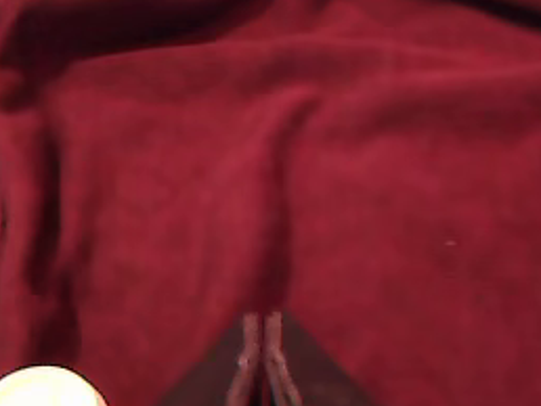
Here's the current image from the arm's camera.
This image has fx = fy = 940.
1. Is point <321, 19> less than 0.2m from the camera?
no
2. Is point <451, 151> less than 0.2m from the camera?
no
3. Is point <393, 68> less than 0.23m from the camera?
no
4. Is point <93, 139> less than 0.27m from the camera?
no
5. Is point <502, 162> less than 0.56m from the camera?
yes
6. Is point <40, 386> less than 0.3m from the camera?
yes
